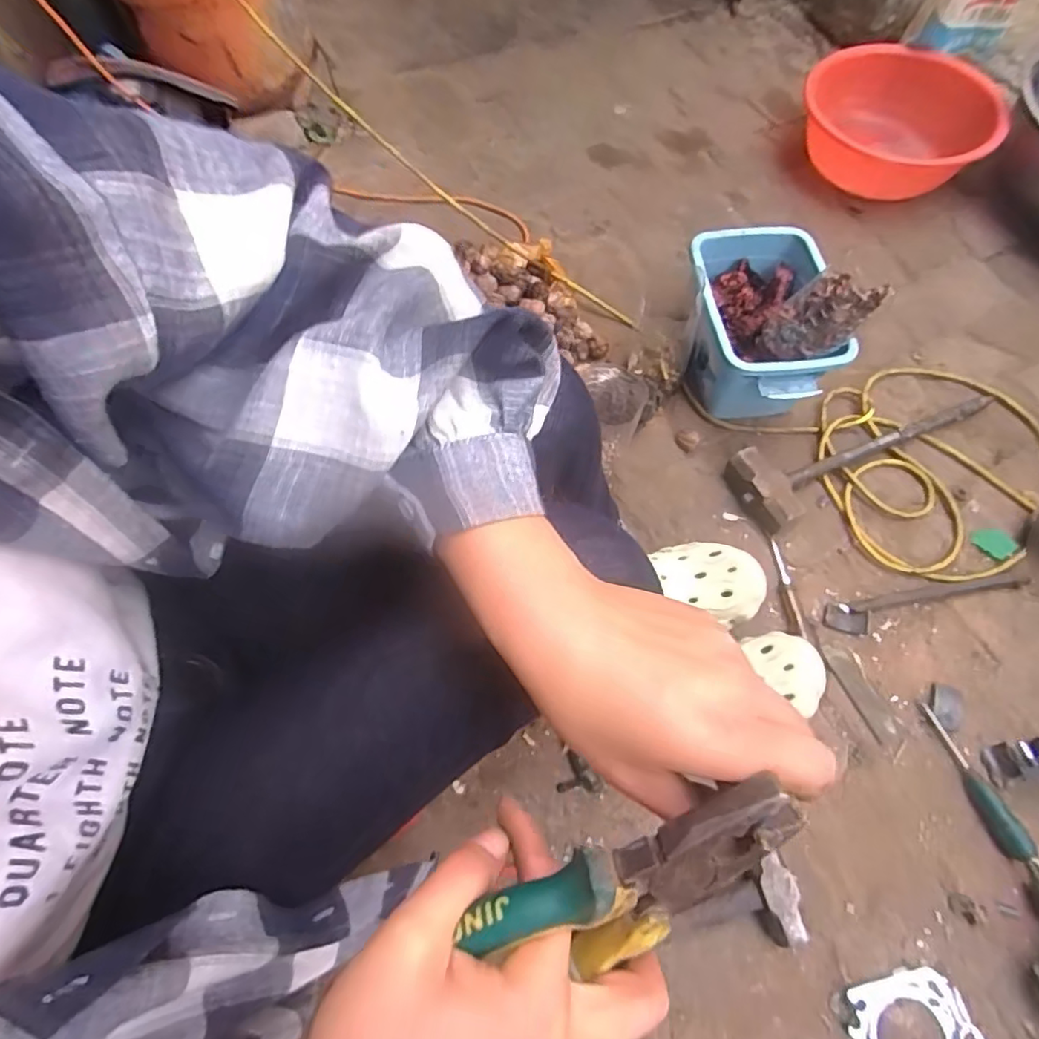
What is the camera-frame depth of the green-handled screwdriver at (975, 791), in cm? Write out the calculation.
Edges: (918, 704), (1031, 865)
Real span across the line of sight ≈ 23.0 cm
Apparent span = √((1031 - 918)² + (865 - 704)²) = 197 px
Focal length ≈ 590 px
Depth = focal length × real span / apparent span = 590 × 23.0 / 197 = 68.9 cm
